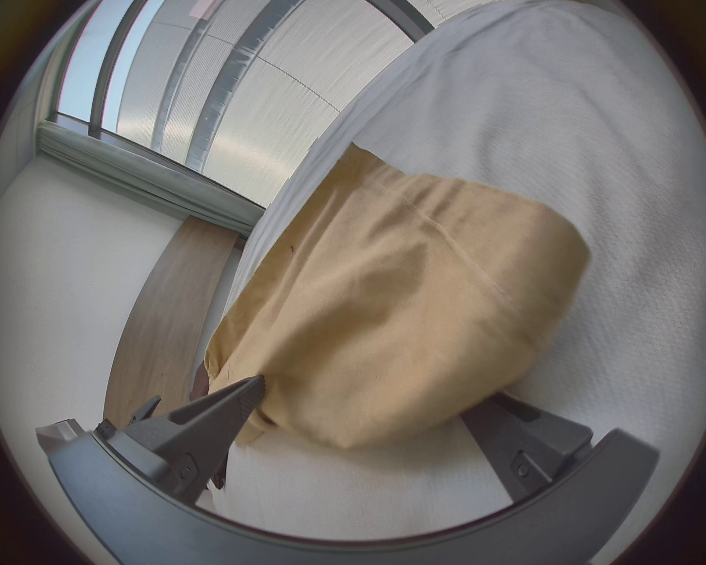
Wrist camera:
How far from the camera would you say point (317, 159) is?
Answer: ~470 mm.
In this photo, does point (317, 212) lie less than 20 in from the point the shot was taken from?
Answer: Yes.
